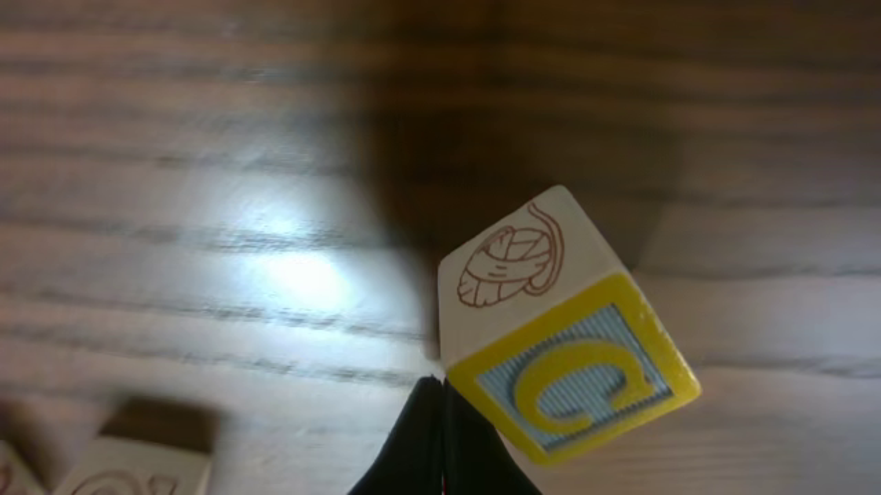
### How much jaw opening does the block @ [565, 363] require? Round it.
Looks like 3cm.

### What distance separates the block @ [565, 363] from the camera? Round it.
It's 7cm away.

